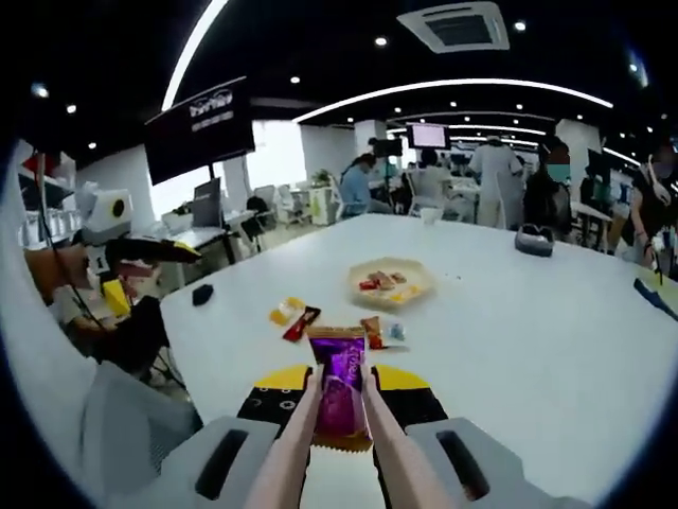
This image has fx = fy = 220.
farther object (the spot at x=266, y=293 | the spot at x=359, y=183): The spot at x=359, y=183.
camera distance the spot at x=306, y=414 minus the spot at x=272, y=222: -253.7 centimetres.
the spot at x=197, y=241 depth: 82.1 centimetres.
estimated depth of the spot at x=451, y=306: 42.2 centimetres.
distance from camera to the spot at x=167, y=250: 24.6 centimetres.
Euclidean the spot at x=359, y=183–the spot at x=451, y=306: 225.8 centimetres.
